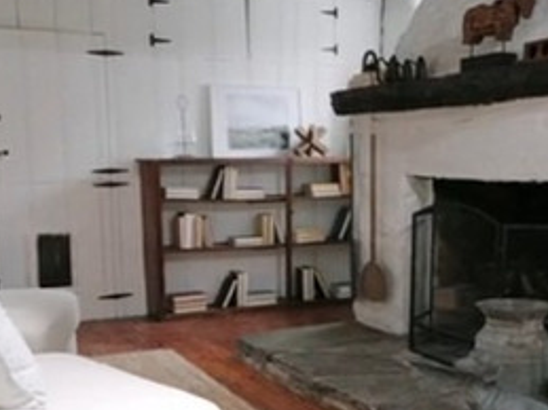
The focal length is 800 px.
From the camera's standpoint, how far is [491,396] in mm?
2849

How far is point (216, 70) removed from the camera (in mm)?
5866

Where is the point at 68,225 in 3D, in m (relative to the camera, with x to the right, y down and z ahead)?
(-1.38, 0.15, 5.44)

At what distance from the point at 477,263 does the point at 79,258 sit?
2.74 m

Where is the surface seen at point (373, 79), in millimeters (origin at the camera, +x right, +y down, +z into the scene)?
(547, -670, 4452)

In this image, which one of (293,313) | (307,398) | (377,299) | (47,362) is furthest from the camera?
(293,313)

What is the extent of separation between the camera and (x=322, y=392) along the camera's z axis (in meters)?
3.51

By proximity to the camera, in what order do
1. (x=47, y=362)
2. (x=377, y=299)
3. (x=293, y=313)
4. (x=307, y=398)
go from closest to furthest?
(x=47, y=362), (x=307, y=398), (x=377, y=299), (x=293, y=313)

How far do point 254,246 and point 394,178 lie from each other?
1.64 m

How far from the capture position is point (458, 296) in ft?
13.2

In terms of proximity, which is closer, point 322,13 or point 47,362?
point 47,362

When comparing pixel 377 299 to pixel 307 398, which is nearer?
pixel 307 398

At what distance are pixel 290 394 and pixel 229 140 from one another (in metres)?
2.52

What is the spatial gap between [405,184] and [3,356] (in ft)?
8.91

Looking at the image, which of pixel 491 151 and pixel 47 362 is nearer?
pixel 47 362

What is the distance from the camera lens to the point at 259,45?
6.00m

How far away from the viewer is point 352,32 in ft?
20.8

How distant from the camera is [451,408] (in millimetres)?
3071

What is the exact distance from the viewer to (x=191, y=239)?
5561 mm

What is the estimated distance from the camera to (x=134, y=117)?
18.5 ft

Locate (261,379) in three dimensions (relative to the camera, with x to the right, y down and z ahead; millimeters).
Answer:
(-62, 889, 3965)

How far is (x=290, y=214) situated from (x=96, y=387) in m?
3.69

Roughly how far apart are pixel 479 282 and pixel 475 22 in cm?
129
